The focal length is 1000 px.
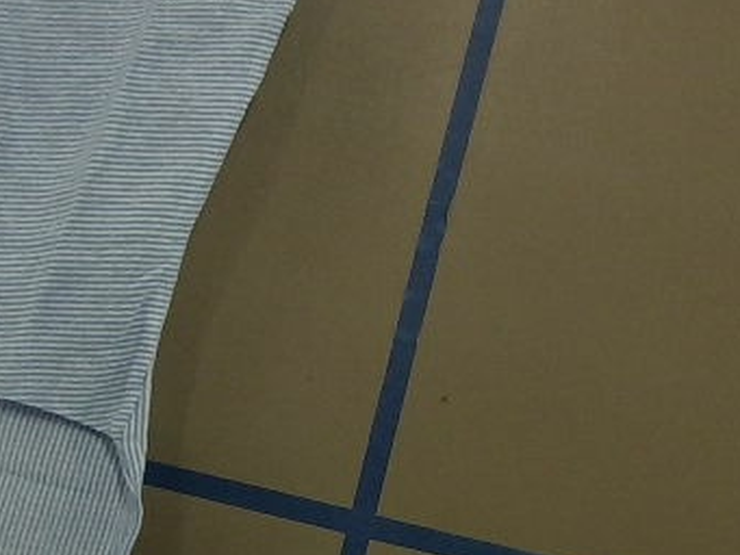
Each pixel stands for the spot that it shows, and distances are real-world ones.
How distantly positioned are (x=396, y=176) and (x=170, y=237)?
0.314 feet

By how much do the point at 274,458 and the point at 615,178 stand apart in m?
0.181

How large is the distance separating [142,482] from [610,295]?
204mm

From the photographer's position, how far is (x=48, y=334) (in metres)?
0.379

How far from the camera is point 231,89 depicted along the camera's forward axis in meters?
0.401

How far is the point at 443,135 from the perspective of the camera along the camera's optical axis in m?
0.422

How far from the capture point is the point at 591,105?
1.418 ft

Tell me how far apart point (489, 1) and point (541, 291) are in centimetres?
12.2

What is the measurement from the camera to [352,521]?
0.398m

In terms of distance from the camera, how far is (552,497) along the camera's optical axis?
41.0 cm

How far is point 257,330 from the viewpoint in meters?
0.402

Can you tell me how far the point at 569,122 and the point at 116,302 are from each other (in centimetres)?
19.9

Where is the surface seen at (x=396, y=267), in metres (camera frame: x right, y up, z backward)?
(0.010, 0.004, -0.413)

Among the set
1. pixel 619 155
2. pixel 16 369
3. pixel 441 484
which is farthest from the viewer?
pixel 619 155

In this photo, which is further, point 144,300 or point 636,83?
point 636,83

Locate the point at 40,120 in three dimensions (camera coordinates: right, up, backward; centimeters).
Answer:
(-13.2, 6.3, -40.0)

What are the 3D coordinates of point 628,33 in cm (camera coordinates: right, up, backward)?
(10.5, 10.0, -43.8)

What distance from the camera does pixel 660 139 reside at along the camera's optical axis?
43.4 cm

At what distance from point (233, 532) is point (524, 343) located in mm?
141

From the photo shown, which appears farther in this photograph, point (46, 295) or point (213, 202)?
point (213, 202)

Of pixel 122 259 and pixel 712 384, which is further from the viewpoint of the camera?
pixel 712 384

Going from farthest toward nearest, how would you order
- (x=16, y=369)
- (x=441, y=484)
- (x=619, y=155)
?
(x=619, y=155)
(x=441, y=484)
(x=16, y=369)

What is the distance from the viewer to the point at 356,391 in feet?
1.327
